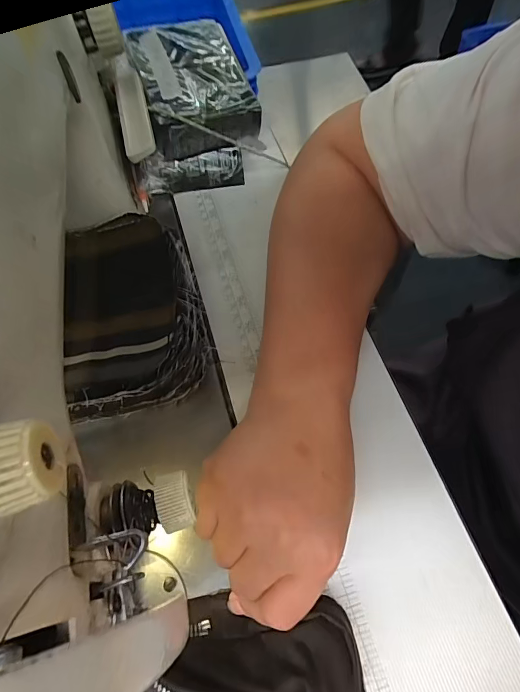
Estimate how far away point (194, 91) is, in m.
0.348
